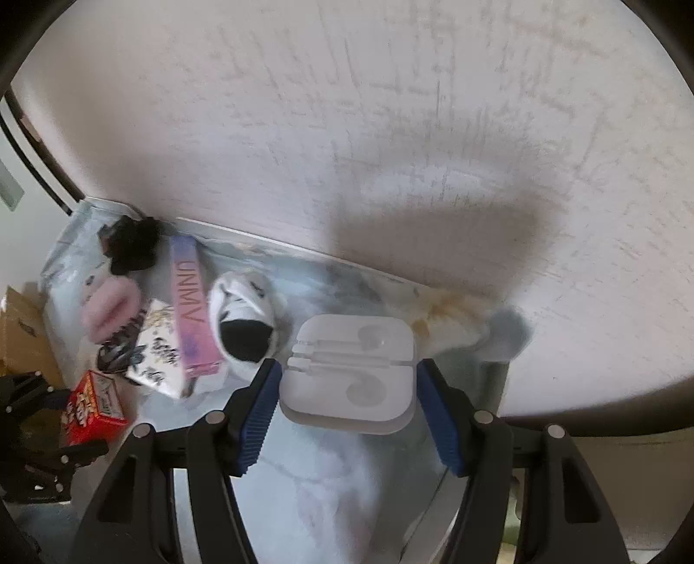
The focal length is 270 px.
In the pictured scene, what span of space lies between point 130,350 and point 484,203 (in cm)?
31.1

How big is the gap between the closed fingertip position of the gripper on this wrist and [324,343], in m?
0.017

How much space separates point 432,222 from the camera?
149 mm

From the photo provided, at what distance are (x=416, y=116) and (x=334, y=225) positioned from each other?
0.324ft

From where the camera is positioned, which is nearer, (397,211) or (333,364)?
(333,364)

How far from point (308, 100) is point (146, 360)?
0.809ft

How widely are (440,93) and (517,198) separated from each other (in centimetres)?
6.4

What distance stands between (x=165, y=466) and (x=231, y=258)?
19.7cm

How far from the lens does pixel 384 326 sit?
0.421ft

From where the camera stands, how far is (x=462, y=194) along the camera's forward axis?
0.406 feet

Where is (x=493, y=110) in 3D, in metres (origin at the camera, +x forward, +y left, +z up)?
(0.079, -0.062, 0.075)

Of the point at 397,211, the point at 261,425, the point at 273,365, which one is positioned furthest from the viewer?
the point at 397,211

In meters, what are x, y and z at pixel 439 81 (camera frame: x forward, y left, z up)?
(0.079, -0.038, 0.086)

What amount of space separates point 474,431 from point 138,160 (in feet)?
1.138

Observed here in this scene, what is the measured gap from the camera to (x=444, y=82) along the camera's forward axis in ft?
0.258

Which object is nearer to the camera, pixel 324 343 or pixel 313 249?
pixel 324 343

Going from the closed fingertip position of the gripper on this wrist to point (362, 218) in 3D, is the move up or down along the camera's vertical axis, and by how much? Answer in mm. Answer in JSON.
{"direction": "up", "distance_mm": 84}

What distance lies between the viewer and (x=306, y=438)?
15.9 cm

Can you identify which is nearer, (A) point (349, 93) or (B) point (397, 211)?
(A) point (349, 93)

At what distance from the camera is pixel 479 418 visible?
0.071 m

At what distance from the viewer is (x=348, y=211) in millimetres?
168

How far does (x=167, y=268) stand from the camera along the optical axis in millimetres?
238

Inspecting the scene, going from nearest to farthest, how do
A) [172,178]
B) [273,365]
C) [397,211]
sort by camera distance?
[273,365] → [397,211] → [172,178]

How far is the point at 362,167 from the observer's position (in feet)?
0.448

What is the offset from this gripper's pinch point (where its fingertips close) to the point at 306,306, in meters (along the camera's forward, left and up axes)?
(0.068, 0.031, 0.025)

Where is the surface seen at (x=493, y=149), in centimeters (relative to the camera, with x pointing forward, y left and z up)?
(9.5, -6.7, 6.4)

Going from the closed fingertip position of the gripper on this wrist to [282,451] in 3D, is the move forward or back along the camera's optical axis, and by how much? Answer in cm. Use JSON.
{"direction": "forward", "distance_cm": 2.7}
